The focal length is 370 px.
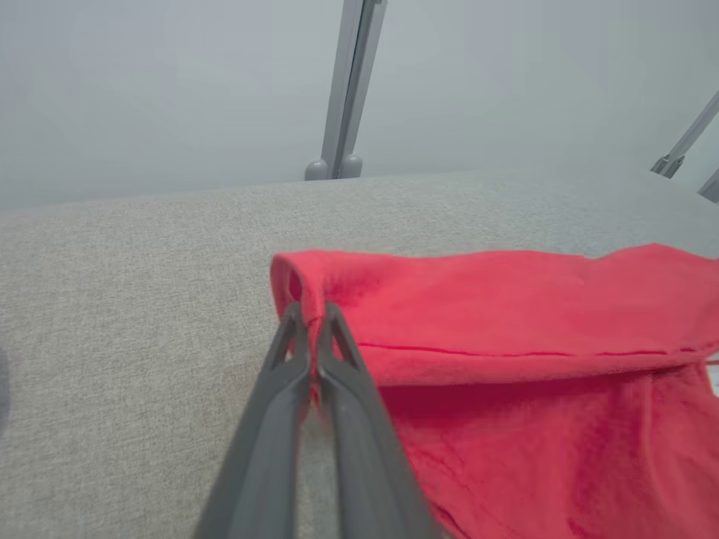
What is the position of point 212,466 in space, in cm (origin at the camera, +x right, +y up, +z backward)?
(-6.0, -8.1, -14.1)

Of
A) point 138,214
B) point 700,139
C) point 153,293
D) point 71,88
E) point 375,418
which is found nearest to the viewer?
point 375,418

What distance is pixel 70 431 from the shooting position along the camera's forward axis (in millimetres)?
138

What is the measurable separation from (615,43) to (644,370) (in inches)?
31.98

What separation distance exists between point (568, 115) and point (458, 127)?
0.903 feet

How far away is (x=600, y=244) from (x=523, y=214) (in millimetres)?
67

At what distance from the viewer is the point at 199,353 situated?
7.01 inches

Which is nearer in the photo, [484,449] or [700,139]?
[484,449]

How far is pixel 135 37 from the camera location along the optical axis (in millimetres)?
420

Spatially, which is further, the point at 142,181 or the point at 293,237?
the point at 142,181

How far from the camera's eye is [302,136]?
60.4cm

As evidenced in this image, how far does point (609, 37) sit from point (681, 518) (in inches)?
33.80

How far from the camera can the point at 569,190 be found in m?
0.427

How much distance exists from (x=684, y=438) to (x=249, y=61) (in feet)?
1.863

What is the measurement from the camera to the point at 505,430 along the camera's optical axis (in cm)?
17.4

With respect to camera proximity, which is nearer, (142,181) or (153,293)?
(153,293)

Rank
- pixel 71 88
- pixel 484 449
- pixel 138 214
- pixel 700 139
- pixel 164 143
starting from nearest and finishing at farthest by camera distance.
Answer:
pixel 484 449 < pixel 138 214 < pixel 71 88 < pixel 164 143 < pixel 700 139

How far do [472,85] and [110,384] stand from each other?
28.51 inches

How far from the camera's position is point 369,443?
6.2 centimetres

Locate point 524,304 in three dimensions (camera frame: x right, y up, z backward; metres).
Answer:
(0.080, -0.017, -0.186)

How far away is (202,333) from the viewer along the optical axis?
0.187 m

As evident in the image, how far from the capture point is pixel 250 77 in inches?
20.04

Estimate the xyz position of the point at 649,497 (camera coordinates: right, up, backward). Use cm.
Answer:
(11.8, -9.2, -15.0)
